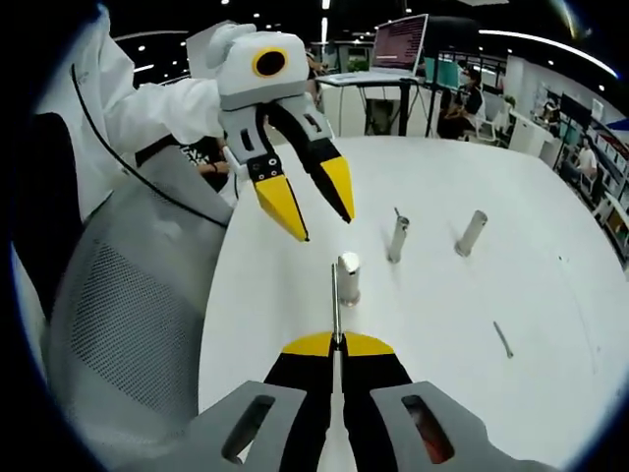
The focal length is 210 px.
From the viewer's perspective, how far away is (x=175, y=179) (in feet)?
0.783

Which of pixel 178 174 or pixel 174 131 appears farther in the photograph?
pixel 178 174

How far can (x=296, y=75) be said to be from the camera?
0.424ft

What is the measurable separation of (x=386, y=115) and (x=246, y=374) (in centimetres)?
237.3

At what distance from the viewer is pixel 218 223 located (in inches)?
12.10

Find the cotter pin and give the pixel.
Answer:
(335, 299)

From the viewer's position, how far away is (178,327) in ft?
0.650

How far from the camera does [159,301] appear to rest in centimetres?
18.8

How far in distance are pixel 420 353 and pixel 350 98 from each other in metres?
1.882

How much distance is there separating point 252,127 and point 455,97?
2564mm

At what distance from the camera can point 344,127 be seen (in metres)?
1.719

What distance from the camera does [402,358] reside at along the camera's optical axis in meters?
0.166

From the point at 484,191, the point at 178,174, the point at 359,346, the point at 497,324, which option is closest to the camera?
the point at 359,346

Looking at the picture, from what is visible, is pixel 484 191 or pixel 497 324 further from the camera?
pixel 484 191

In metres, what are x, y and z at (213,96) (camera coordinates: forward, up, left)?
(0.173, 0.167, 0.133)

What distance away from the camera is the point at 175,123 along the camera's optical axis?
0.179 m

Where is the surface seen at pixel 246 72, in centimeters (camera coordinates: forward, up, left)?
(10.8, 12.5, 6.1)

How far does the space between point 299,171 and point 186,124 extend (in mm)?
249
